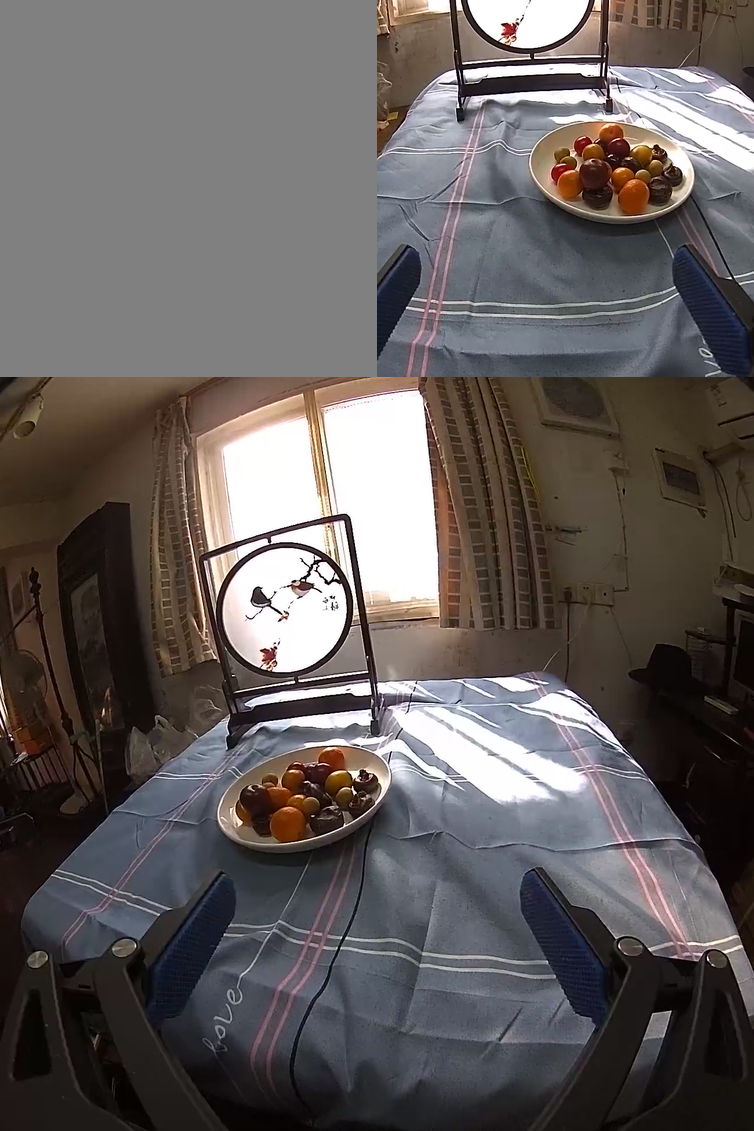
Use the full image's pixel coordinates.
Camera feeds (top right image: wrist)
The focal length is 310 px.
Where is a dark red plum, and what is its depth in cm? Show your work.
Pixel: (596, 172)
Edges: (579, 174), (610, 174)
Span in the image = 610 - 579 = 31 px
Actual span: about 4.1 cm
Depth = focal length * actual span / span in the image = 310 * 4.1 / 31 = 41.0 cm
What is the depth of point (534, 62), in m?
0.70
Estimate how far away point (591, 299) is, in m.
0.31
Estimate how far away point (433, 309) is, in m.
0.30
